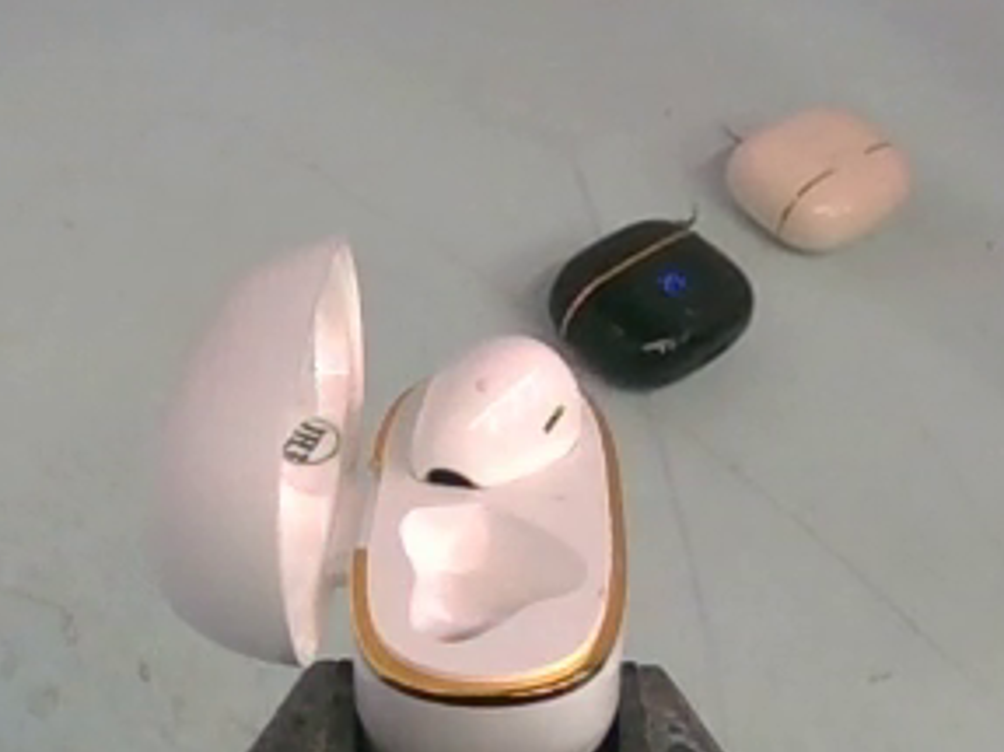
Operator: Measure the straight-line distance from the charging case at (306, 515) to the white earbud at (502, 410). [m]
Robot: 0.025 m
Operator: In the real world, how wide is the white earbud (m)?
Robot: 0.018 m
